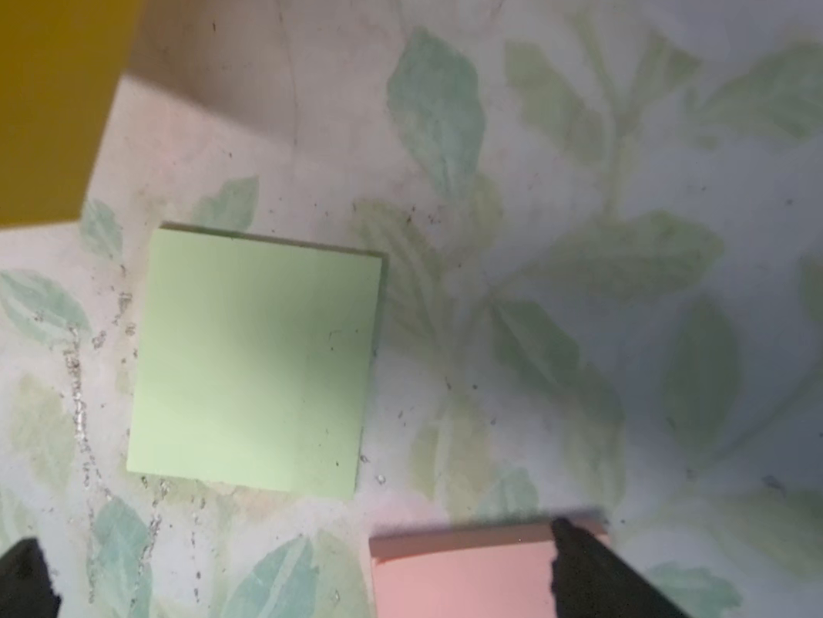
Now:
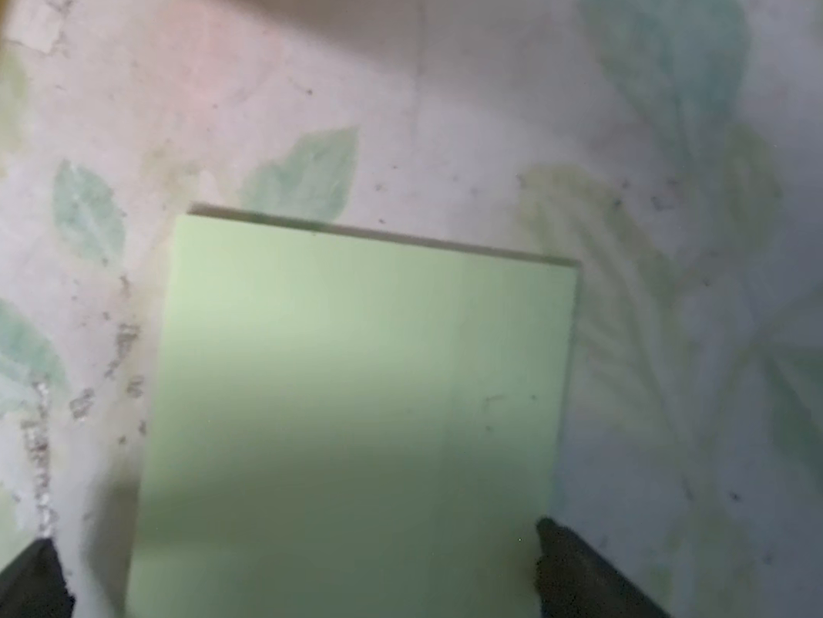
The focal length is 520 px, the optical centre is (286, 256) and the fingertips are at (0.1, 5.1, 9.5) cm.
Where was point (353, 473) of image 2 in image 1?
[254, 376]
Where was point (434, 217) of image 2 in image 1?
[303, 228]
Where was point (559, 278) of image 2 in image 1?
[372, 263]
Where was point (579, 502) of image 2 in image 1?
[385, 391]
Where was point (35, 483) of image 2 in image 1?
[72, 386]
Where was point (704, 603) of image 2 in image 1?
[457, 447]
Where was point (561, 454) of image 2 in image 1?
[374, 364]
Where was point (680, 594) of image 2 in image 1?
[444, 442]
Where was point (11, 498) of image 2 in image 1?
[58, 396]
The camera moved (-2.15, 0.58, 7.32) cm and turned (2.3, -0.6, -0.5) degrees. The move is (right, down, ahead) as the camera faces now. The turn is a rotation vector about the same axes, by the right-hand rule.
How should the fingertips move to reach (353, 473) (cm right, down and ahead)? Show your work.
Match in image 1: (254, 376)
Lens distortion: small
Without the rotation = (254, 376) rotated by (-2.3, 0.6, 0.5) degrees = (258, 398)
Disparity in x = 258 - 353 = -95 px
Pixels from centre = 258 - 286 = -28 px
Depth = (focal length × move right - pixels from centre × move ahead) / disparity = (520 × (-2.15) - (-28) × 7.32) / (-95) = (-1118 - (-204.96)) / (-95) = -913.04 / (-95) = 9.6 cm
Right of the camera ≈ 1.2 cm
Down from the camera ≈ 3.7 cm
Offset = (right, down, depth) - fingertips = (1.2, 3.7, 9.6) - (0.1, 5.1, 9.5) = (1.1, -1.4, 0.1) cm
If I closed now, would that point be between the fingertips? maybe
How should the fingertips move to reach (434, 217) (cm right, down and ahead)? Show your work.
Match in image 1: (303, 228)
Lens distortion: small
Without the rotation = (303, 228) rotated by (-2.3, 0.6, 0.5) degrees = (309, 249)
Disparity in x = 309 - 434 = -125 px
Pixels from centre = 309 - 286 = 23 px
Depth = (focal length × move right - pixels from centre × move ahead) / disparity = (520 × (-2.15) - 23 × 7.32) / (-125) = (-1118 - 168.36) / (-125) = -1286.36 / (-125) = 10.3 cm
Right of the camera = (x - centre x) × depth / focal length = (434 - 286) × 10.3 / 520 = 2.9 cm
Down from the camera = (y - centre y) × depth / focal length = (217 - 256) × 10.3 / 520 = -0.8 cm
Offset = (right, down, depth) - fingertips = (2.9, -0.8, 10.3) - (0.1, 5.1, 9.5) = (2.8, -5.9, 0.8) cm
If I closed now, would that point be between the fingertips? no
